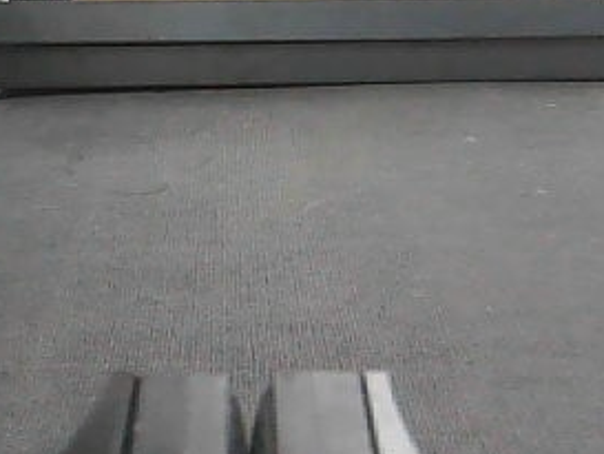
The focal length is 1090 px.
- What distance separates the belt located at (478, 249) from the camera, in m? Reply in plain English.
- The camera is separated from the belt located at (478, 249) by 0.600 m.
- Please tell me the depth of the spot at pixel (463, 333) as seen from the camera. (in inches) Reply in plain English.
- The camera sees the spot at pixel (463, 333) at a depth of 19.9 in.
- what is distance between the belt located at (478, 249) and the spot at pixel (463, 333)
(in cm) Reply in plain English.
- Going straight from the belt located at (478, 249) to the spot at pixel (463, 333) covers 10.3 cm.
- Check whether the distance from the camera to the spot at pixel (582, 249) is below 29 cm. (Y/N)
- N
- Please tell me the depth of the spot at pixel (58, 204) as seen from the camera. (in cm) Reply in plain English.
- The distance from the camera to the spot at pixel (58, 204) is 67.5 cm.
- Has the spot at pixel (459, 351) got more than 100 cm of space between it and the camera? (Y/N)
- N
